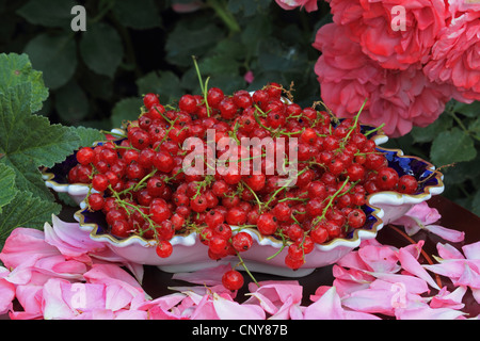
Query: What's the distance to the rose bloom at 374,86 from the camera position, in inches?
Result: About 21.4in from the camera.
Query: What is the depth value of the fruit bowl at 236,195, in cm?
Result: About 43.6cm.
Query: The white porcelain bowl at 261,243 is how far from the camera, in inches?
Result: Its depth is about 16.5in.
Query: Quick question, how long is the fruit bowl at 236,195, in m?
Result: Around 0.199m long.
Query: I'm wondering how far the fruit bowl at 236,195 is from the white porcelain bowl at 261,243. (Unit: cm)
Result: 3.1cm or so.
